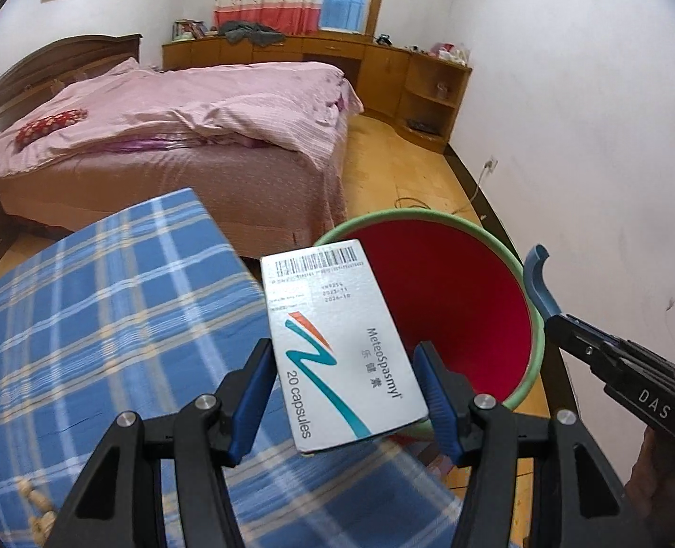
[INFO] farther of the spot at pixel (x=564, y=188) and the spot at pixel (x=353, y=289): the spot at pixel (x=564, y=188)
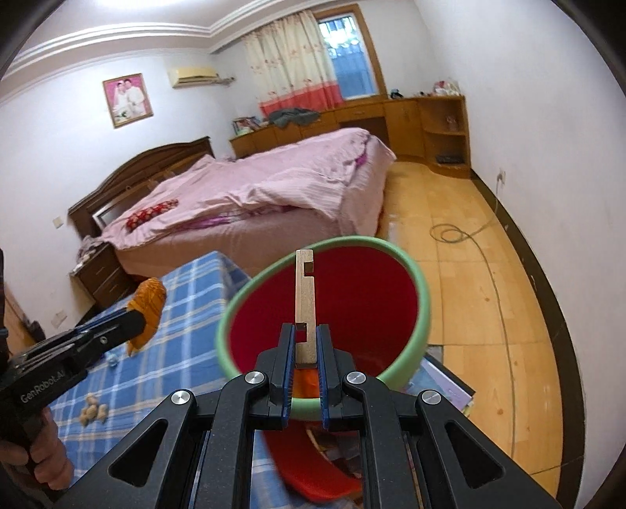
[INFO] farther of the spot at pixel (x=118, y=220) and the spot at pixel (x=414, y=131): the spot at pixel (x=414, y=131)
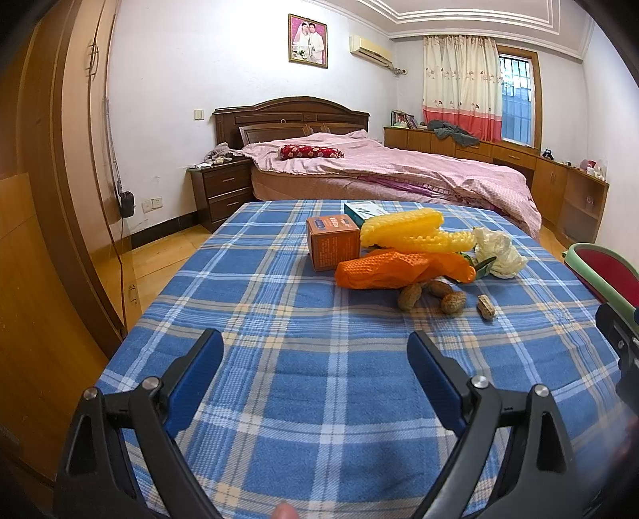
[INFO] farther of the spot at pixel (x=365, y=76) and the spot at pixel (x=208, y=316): the spot at pixel (x=365, y=76)
